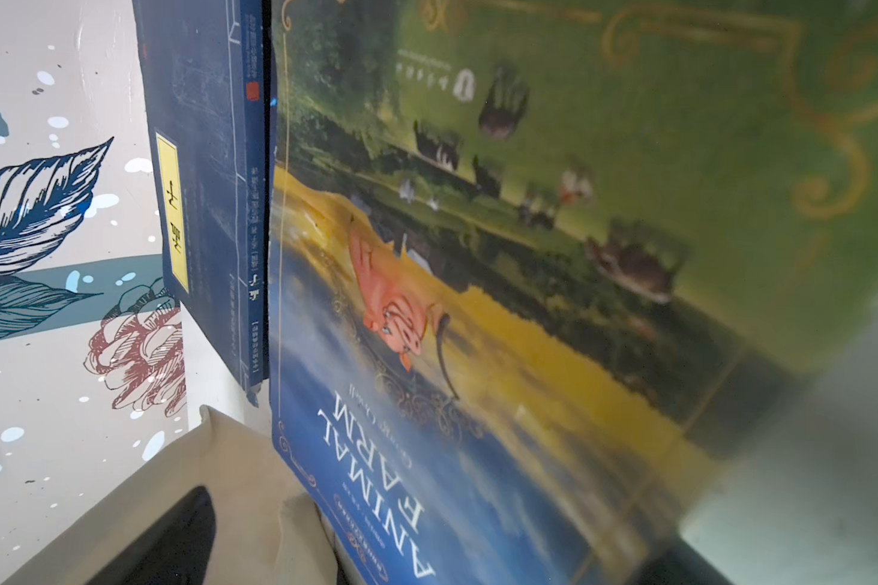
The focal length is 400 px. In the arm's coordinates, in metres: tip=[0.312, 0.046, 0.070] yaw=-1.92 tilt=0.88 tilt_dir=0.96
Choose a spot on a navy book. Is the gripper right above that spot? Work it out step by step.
Navy book: pixel (197, 12)
Going straight down, the gripper lands at: (474, 462)
Error right in the picture ≈ -0.143 m
Error up in the picture ≈ 0.129 m
Picture right, in the arm's axes = (cos(yaw), sin(yaw)) = (cos(-1.92), sin(-1.92)) = (-0.342, -0.940)
Picture up, in the arm's axes = (-sin(yaw), cos(yaw)) = (0.940, -0.342)
Move = error right × picture right + error up × picture up = -0.143 × (-0.342, -0.940) + 0.129 × (0.940, -0.342) = (0.170, 0.090) m
Goal = tip + move = (0.312, 0.046) + (0.170, 0.090) = (0.482, 0.136) m
Length of the move = √(0.170² + 0.090²) = 0.192 m
Lined up (within 0.02 m)? 0.192 ≥ 0.02, so no
